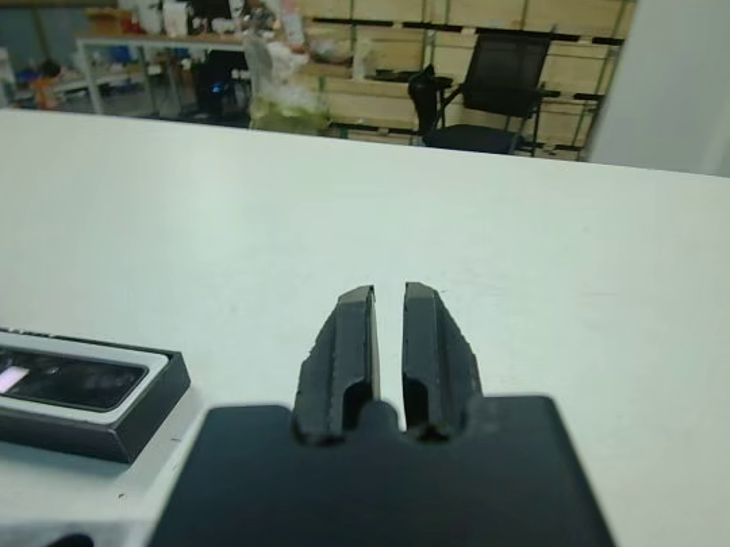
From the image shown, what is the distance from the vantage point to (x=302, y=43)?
9.606ft

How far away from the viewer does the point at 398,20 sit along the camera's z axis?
265.2 centimetres

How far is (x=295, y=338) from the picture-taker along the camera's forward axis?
0.788 feet

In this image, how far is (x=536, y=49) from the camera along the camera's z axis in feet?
7.07

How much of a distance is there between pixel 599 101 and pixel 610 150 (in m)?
0.29

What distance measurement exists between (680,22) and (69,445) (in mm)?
2809

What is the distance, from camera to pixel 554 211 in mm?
425

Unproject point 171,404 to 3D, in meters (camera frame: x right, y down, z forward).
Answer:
(-0.092, 0.062, 0.191)

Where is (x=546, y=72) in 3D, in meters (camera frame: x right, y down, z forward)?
(1.063, -1.173, 2.396)

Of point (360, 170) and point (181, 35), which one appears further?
point (181, 35)

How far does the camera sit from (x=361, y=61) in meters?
2.79

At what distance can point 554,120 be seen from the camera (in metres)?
2.48

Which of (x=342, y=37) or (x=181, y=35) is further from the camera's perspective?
(x=181, y=35)

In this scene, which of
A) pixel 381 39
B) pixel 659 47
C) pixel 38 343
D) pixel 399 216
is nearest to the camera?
pixel 38 343

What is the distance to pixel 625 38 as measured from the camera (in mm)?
2203

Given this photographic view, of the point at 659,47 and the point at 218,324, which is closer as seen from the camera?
the point at 218,324

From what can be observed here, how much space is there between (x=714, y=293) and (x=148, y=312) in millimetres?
404

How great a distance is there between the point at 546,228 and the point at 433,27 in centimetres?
256.8

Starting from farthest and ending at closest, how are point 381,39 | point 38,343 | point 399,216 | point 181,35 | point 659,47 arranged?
point 181,35 > point 381,39 > point 659,47 > point 399,216 > point 38,343

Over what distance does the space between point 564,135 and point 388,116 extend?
1.09m

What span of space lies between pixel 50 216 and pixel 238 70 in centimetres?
371.9

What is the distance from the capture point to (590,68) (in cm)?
232.1

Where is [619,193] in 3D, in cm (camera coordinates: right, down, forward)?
(30.9, -9.7, 47.9)
